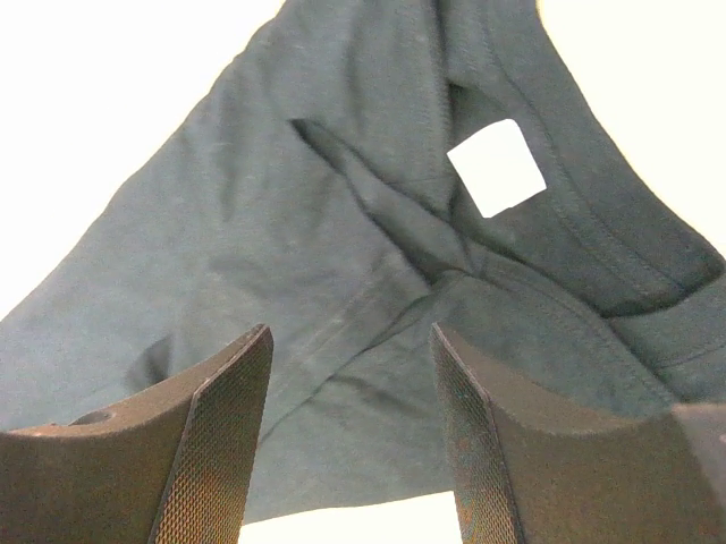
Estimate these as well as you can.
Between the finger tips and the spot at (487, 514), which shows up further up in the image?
the finger tips
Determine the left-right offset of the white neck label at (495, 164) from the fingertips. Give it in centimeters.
5.7 cm right
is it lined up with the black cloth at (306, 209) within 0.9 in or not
no
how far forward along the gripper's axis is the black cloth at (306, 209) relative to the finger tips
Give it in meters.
0.088 m
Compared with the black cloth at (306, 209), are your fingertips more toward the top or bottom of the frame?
bottom
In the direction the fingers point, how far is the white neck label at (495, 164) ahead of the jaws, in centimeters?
6.5 cm
